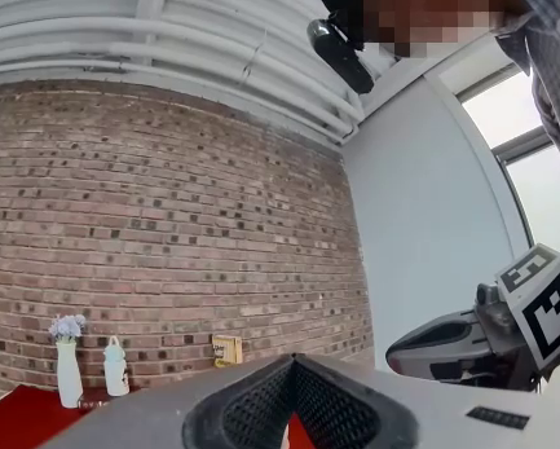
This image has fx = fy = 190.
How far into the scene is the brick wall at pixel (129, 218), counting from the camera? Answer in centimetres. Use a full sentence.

The range from the camera to the brick wall at pixel (129, 218) is 79 centimetres.

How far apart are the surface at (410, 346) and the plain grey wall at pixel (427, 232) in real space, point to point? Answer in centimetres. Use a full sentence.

Measured point to point, the surface at (410, 346) and the plain grey wall at pixel (427, 232) are 127 centimetres apart.

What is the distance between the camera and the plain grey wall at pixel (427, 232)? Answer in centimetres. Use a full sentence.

The camera is separated from the plain grey wall at pixel (427, 232) by 111 centimetres.

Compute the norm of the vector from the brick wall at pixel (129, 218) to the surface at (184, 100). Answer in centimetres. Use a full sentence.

The real-world distance between the brick wall at pixel (129, 218) and the surface at (184, 100) is approximately 91 centimetres.

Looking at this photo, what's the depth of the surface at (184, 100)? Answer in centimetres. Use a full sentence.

The scene depth at the surface at (184, 100) is 120 centimetres.

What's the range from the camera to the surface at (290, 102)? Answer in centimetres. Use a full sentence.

Judging by eye, the surface at (290, 102) is 136 centimetres from the camera.

